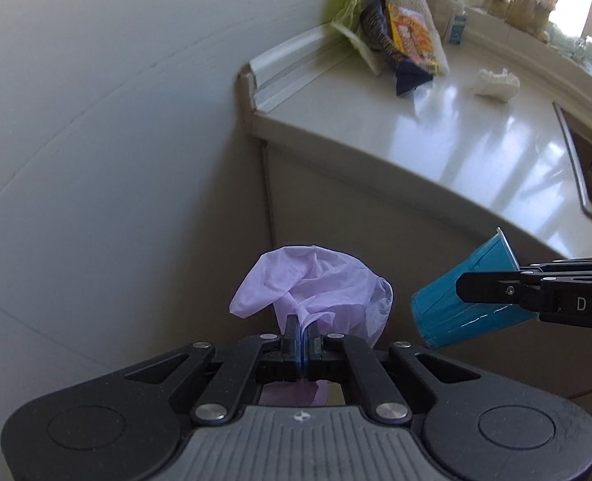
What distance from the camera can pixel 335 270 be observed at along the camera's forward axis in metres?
0.161

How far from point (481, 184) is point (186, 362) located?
1.000 feet

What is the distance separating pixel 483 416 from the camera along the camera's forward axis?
50mm

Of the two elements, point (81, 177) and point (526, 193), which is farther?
point (526, 193)

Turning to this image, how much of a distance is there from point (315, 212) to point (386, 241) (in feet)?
0.329

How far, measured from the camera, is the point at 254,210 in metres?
0.436

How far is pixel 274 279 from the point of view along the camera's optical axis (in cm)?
15.7

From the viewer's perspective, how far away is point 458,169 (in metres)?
0.275

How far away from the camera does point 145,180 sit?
24.5 cm

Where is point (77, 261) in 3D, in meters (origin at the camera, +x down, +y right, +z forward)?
(0.016, -0.185, 0.208)

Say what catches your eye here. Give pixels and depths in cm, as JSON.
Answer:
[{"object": "white counter", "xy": [446, 144], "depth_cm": 29.7}, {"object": "crumpled lilac glove", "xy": [312, 283], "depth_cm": 15.4}, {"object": "crumpled white tissue", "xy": [495, 84], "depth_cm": 34.2}]

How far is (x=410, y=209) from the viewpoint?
296 millimetres

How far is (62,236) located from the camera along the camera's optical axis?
186 mm

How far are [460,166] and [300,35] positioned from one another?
259 millimetres

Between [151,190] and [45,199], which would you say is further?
[151,190]

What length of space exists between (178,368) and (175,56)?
0.242m

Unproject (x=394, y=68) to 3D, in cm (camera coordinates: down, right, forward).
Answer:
(-22.9, 12.9, 34.2)

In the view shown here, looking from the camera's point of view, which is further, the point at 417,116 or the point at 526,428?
the point at 417,116
